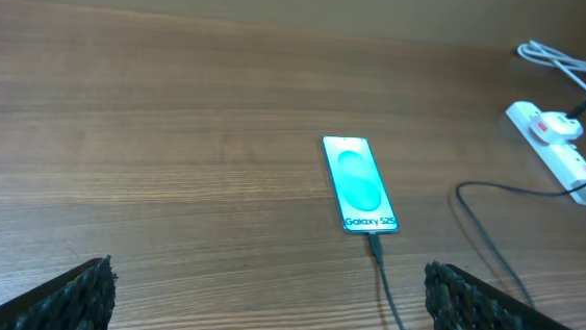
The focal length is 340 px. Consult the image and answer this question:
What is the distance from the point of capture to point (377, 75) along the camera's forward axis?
61.7 cm

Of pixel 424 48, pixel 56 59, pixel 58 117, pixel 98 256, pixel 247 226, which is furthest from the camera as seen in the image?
pixel 424 48

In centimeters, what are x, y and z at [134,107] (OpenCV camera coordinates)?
(-20.8, -7.5, 43.1)

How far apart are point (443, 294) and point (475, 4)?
791 millimetres

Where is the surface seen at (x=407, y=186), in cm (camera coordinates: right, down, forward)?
(15.3, 2.9, 46.2)

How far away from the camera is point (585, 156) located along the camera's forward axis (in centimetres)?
61.4

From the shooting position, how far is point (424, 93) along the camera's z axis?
2.024 ft

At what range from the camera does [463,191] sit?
483 millimetres

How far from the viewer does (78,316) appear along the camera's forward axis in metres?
0.079

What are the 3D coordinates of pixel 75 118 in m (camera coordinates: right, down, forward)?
(-0.267, -0.057, 0.398)

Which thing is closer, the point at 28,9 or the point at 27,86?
the point at 27,86

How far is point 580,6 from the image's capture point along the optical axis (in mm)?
768

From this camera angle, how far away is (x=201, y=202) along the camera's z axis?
1.215ft

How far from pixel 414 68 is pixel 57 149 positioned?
609mm

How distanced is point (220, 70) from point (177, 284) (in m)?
0.333

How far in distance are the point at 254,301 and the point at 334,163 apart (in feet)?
0.666

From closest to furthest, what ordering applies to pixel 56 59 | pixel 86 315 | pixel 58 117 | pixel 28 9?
pixel 86 315 < pixel 58 117 < pixel 56 59 < pixel 28 9

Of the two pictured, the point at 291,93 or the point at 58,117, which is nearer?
the point at 58,117

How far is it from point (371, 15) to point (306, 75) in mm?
233

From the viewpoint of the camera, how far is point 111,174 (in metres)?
0.364

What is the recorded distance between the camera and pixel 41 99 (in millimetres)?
403

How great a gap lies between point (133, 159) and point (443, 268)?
0.367 metres

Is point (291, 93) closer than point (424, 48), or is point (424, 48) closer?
point (291, 93)
